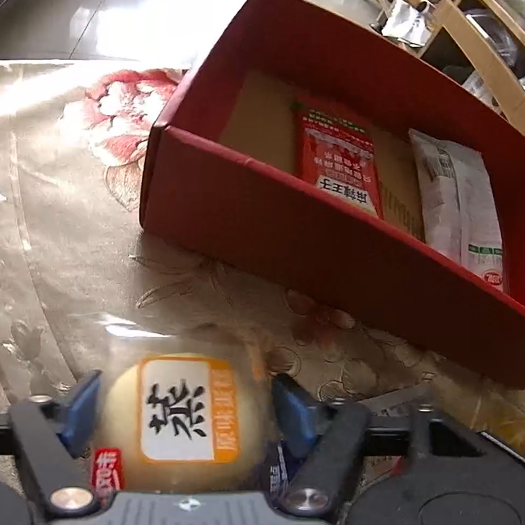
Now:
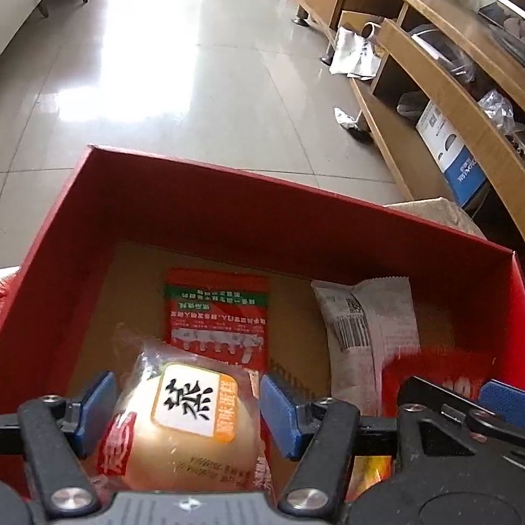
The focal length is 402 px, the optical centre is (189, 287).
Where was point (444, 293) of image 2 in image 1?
[496, 179]
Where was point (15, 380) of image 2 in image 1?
[202, 103]
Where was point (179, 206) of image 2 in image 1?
[315, 46]
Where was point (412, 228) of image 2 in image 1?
[482, 111]
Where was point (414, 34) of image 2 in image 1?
[469, 15]
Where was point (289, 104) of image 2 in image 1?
hidden
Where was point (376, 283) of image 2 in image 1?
[456, 145]
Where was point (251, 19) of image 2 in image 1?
out of view
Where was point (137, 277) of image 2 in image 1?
[269, 93]
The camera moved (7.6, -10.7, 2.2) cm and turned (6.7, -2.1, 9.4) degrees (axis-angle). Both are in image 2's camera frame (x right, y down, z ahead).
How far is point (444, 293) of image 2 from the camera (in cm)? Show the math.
In image 1: (496, 179)
Lens distortion: too large to triangulate
Estimated depth ≈ 23.7 cm
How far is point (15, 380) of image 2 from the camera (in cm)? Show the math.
In image 1: (202, 103)
Lens distortion: too large to triangulate
Estimated depth ≈ 16.2 cm
